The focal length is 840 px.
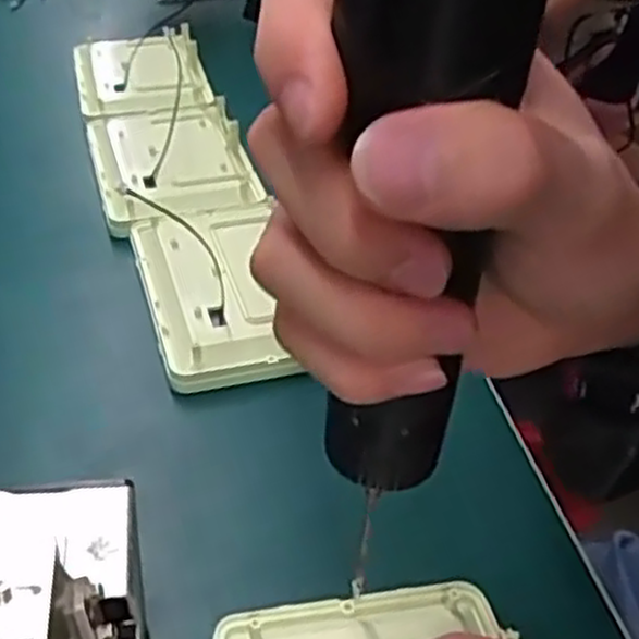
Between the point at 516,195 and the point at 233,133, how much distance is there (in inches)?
15.77

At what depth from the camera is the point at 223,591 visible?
1.055ft

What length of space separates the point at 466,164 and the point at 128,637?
6.22 inches

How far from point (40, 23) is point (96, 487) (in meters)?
0.638

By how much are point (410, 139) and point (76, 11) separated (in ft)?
2.365

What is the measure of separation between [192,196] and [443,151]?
35.5 cm

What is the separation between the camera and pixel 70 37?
76.1 centimetres

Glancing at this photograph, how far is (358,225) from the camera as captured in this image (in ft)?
0.590

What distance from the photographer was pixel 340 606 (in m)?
0.312

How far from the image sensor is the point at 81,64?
2.115 ft

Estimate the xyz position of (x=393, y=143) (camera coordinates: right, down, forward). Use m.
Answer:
(0.014, -0.035, 0.165)

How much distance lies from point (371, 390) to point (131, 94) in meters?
0.457

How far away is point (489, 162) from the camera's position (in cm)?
16.5

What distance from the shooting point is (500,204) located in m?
0.167

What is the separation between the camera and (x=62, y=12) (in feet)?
2.550

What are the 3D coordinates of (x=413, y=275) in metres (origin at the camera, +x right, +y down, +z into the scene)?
(0.020, -0.010, 0.188)

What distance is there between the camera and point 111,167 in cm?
52.1

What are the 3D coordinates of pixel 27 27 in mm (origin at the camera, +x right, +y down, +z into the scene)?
(-278, -280, 756)
